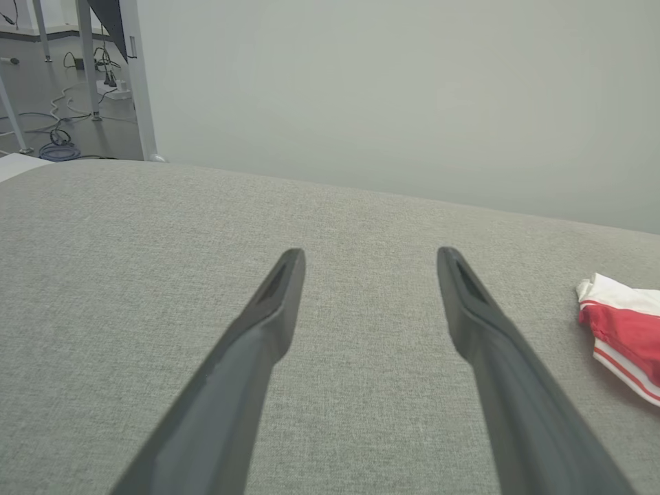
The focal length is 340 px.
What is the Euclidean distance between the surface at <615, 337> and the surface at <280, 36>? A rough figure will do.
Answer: Estimated: 60 cm.
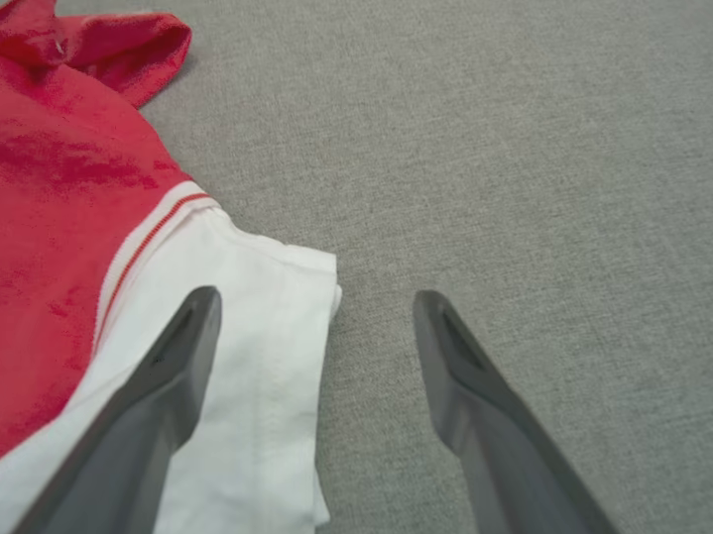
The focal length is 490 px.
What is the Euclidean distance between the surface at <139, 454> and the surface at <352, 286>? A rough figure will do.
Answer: Estimated: 12 cm.
